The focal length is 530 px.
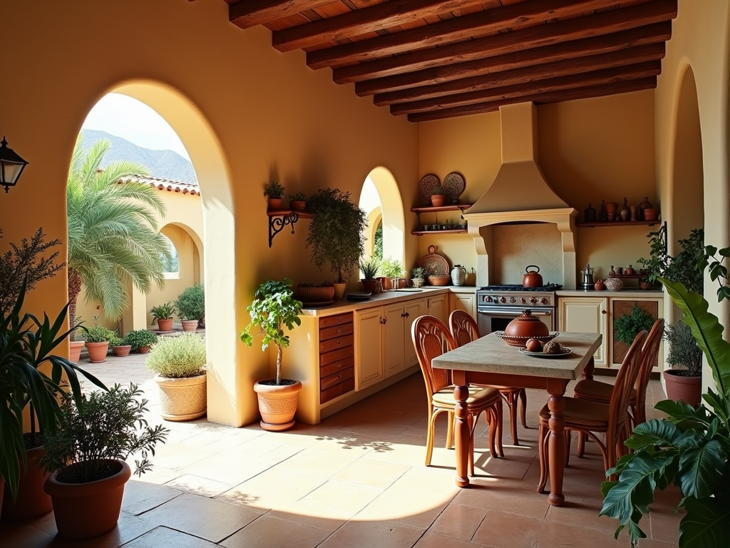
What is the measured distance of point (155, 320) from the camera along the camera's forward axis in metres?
10.4

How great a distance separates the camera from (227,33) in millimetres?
4395

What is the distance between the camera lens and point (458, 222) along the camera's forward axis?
775cm

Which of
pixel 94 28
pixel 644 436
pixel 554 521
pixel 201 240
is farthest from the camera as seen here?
pixel 201 240

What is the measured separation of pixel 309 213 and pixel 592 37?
3213 mm

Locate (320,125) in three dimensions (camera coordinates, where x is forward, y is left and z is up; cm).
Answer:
(561, 47, 156)

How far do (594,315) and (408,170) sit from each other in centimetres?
320

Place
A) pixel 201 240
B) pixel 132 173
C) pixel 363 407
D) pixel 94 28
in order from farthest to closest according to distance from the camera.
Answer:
pixel 201 240 → pixel 132 173 → pixel 363 407 → pixel 94 28

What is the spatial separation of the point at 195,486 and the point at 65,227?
5.75 feet

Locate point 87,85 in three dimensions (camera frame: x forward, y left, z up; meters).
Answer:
(3.30, 1.72, 1.17)

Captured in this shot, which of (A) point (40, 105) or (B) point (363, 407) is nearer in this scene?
(A) point (40, 105)

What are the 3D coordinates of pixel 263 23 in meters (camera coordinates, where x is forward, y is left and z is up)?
(4.65, 0.89, 2.18)

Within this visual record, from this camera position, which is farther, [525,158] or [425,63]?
[525,158]

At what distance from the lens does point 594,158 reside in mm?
7070

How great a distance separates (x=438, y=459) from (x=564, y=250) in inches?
163

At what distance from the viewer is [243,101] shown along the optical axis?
4.54m

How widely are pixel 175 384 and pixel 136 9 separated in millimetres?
2890

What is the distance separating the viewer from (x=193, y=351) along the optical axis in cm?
470

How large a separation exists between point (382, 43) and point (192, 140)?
2.05 metres

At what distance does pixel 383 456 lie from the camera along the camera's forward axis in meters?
3.83

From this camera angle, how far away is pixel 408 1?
427cm

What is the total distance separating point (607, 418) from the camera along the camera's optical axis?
313 cm

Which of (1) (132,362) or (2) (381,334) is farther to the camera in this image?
(1) (132,362)
